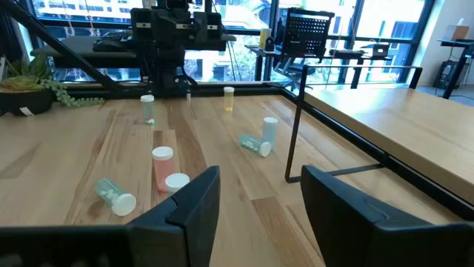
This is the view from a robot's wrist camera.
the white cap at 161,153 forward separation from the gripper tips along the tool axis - 0.19 m
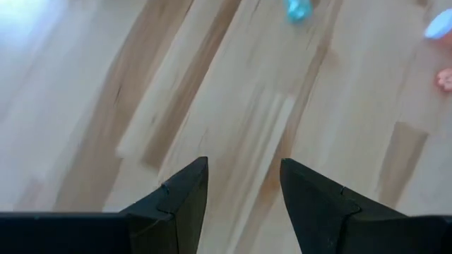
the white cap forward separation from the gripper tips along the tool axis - 0.14 m
